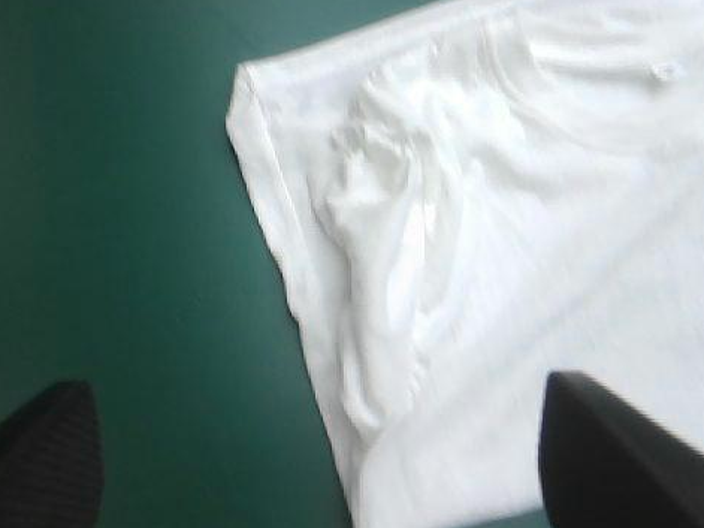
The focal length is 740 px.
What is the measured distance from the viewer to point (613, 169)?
41.7cm

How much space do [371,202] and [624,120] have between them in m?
0.158

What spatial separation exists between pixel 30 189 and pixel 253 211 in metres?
0.121

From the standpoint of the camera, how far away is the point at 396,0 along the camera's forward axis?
43.8cm

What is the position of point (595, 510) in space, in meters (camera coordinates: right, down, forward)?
(0.032, 0.033, 0.103)

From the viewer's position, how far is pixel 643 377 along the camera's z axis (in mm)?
391

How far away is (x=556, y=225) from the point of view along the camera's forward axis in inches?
15.95

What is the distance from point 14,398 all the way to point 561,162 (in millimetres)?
314

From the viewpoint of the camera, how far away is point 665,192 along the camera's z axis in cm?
41.7

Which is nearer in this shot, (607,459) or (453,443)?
(607,459)

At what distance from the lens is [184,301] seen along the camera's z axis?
0.385 metres

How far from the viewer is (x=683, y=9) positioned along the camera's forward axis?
1.468 feet

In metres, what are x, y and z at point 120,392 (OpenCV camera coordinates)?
(-0.117, 0.065, 0.372)

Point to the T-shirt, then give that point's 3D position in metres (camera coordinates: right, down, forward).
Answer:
(544,211), at (0.104, -0.029, 0.407)

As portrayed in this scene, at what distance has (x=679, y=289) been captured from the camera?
40.5 centimetres

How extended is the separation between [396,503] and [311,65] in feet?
0.791

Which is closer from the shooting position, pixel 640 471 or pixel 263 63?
pixel 640 471
